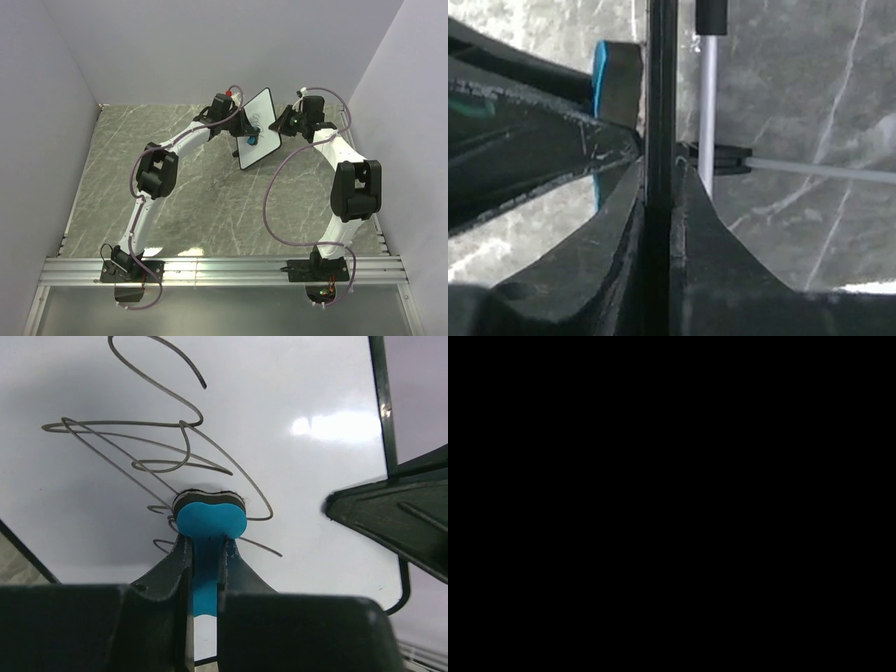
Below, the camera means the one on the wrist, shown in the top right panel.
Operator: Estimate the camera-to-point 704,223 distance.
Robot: Its depth is about 103 millimetres.
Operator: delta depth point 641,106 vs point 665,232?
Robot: About 89 millimetres further away.
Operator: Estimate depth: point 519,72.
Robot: Around 207 millimetres.
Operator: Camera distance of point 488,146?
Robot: Maybe 197 millimetres.
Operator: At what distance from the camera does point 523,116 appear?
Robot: 194 millimetres, roughly.
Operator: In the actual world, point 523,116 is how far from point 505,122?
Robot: It comes to 6 millimetres.
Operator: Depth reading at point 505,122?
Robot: Close to 194 millimetres.
